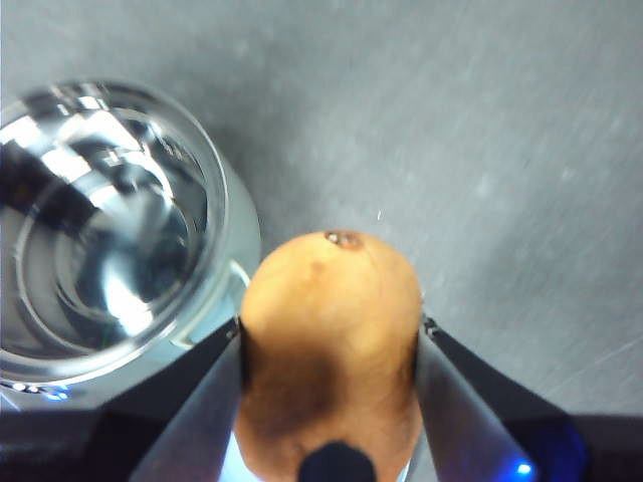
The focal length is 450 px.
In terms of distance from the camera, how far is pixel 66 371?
1.008 feet

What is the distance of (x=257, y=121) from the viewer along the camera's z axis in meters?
0.501

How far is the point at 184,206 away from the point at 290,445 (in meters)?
0.386

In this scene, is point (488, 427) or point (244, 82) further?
point (244, 82)

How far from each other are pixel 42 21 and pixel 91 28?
6.7 centimetres

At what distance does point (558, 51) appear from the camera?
505 millimetres

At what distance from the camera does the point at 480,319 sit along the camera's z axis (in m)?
0.430

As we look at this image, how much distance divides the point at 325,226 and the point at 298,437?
0.361m

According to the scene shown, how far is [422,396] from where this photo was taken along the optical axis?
0.115m

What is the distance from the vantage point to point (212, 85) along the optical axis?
517 mm

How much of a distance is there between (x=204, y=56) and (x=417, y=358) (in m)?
0.507

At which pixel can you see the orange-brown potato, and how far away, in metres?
(332, 342), 0.105 metres

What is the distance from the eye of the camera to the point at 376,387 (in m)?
0.106

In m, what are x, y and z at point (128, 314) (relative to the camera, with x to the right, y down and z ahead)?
(-0.190, 0.071, 0.428)

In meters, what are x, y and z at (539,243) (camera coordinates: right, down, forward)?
(0.205, 0.004, 0.446)

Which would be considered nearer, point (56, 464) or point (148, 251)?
point (56, 464)

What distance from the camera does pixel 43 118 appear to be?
0.366 metres

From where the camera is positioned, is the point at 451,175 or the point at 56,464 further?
the point at 451,175
